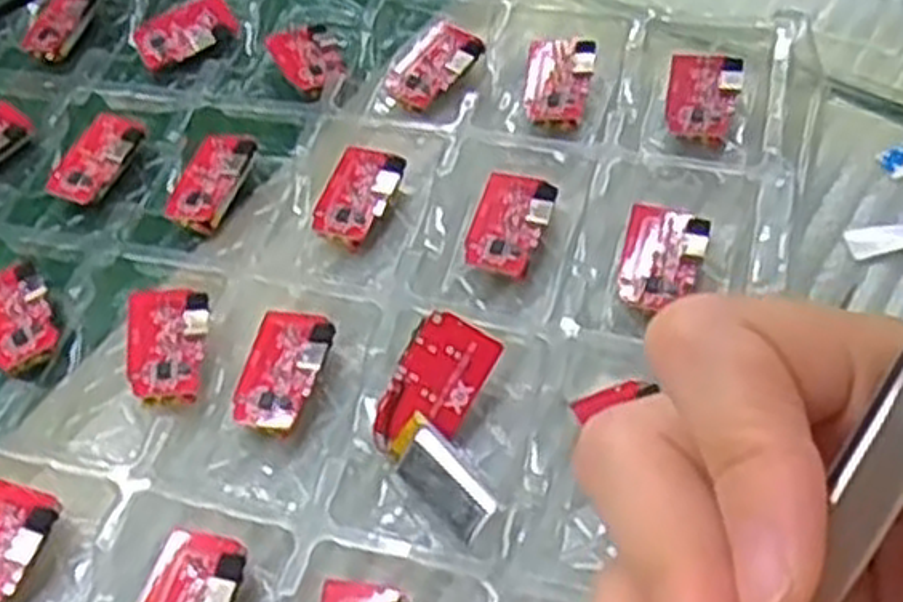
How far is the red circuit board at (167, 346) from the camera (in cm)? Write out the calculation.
Endpoints: (166, 288), (166, 403)
Physical span ~ 3.1 cm
Apparent span = 403 - 288 = 115 px
Focal length ~ 1100 px
Depth = focal length * physical span / apparent span = 1100 * 3.1 / 115 = 29.7 cm
